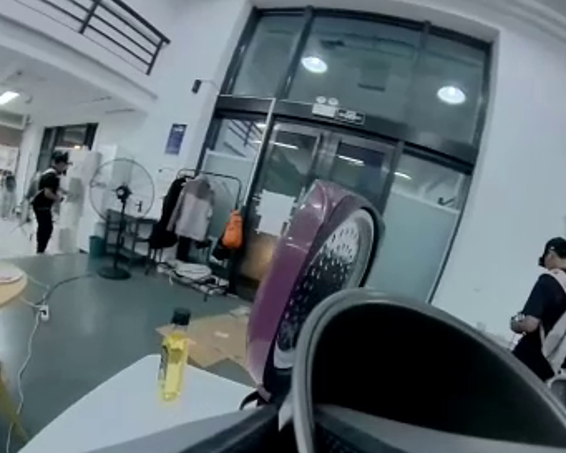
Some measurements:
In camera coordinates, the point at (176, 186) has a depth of 3.051 m.
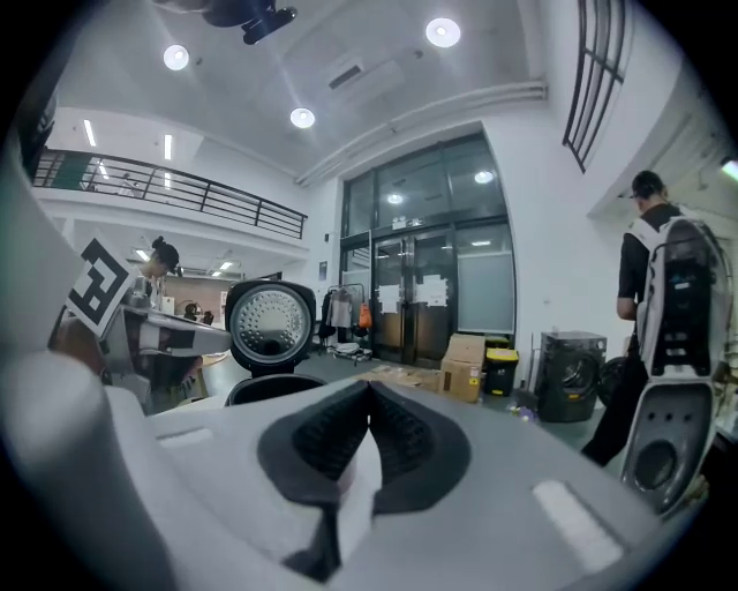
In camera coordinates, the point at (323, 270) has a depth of 4.051 m.
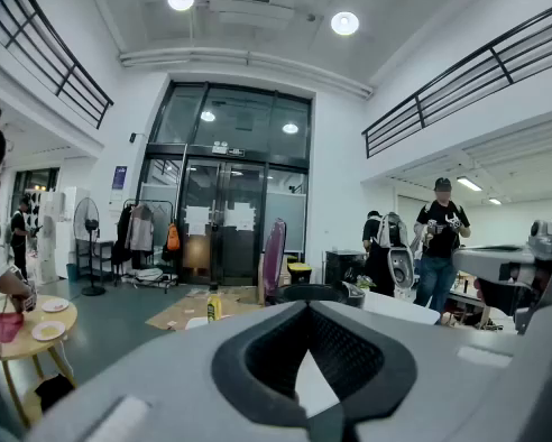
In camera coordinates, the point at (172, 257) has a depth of 2.738 m.
